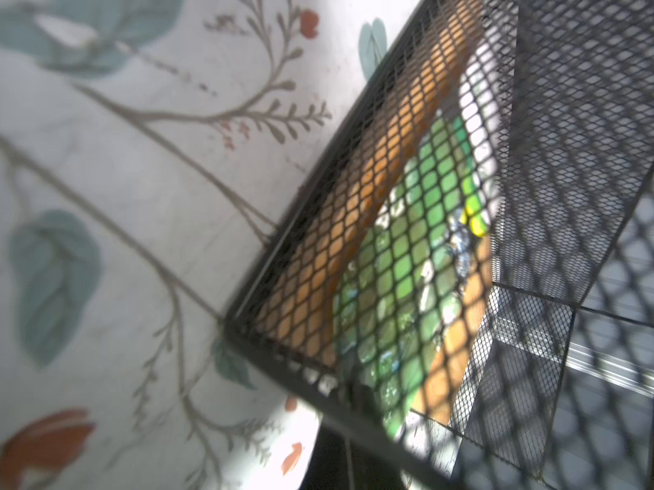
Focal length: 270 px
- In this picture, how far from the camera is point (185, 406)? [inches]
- 2.7 inches
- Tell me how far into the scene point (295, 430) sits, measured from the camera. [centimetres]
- 10.2 centimetres
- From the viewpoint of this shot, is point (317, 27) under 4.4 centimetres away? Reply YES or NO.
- NO
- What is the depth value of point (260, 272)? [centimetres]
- 7.3 centimetres
